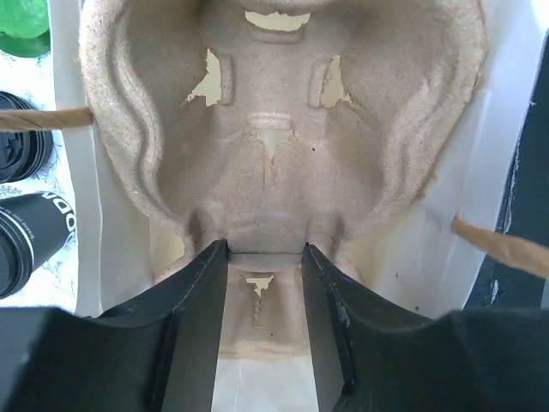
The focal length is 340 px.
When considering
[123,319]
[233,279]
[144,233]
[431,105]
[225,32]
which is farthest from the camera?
[233,279]

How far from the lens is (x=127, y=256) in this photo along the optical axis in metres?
0.14

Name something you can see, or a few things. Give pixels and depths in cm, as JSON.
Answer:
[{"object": "moulded brown pulp cup carrier", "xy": [274, 164], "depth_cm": 14.1}]

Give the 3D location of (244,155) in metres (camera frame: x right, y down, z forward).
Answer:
(-0.010, -0.022, 0.141)

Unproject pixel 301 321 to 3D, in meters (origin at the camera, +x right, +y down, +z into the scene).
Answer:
(0.018, 0.058, 0.175)

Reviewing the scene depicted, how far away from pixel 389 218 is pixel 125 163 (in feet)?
0.32

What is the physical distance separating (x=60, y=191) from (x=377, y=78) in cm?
38.2

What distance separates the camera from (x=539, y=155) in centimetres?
34.2

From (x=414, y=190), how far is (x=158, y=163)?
3.50 inches

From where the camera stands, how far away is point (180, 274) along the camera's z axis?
0.10 metres

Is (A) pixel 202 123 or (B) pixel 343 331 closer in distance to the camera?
(B) pixel 343 331

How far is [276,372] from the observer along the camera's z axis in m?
0.18

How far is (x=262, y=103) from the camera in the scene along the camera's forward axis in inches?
5.56

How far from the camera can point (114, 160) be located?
106 millimetres

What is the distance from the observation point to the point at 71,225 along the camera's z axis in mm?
367

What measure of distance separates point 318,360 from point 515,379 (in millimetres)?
72

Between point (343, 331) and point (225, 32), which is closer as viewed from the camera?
point (343, 331)

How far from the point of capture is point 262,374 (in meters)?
0.18
